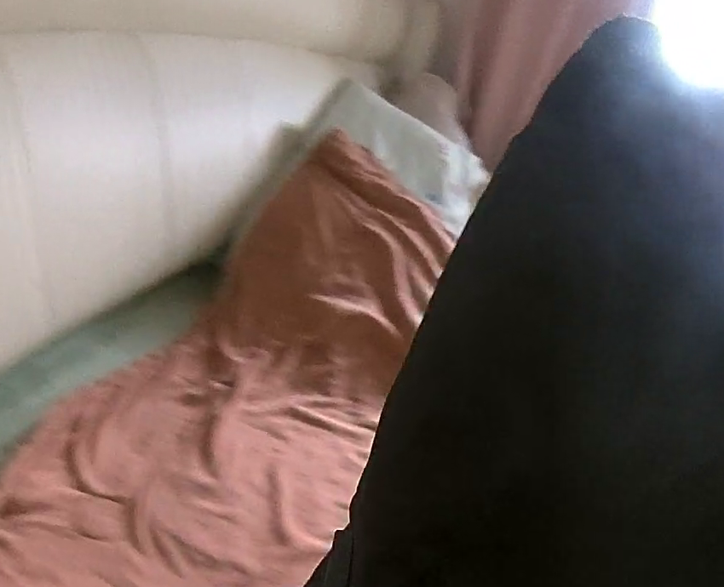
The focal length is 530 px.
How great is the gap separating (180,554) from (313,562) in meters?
0.130

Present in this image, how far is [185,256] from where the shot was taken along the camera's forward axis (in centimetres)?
77.5

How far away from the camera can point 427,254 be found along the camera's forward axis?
888 millimetres

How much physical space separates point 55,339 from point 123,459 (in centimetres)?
22.7

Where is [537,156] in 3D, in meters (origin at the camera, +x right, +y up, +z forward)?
(0.032, 0.027, 0.091)

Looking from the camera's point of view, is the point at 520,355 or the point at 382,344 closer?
the point at 520,355

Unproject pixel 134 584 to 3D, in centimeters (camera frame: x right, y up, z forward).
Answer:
(-20.2, -23.9, 36.7)

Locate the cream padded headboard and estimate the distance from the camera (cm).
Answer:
(37, 179), 45.8 cm

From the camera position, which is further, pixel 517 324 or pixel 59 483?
pixel 59 483

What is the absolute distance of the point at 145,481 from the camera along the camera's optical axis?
0.473m

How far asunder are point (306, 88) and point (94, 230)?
583 millimetres

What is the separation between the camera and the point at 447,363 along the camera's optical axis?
8.8cm

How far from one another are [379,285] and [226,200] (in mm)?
279

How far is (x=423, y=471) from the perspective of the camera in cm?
8.6

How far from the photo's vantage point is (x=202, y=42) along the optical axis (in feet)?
2.285

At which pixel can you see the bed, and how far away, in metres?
(174,469), 0.500 metres

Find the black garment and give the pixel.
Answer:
[600,350]

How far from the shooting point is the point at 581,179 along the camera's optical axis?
90mm

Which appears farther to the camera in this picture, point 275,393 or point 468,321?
point 275,393

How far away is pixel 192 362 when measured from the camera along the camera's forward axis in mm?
659
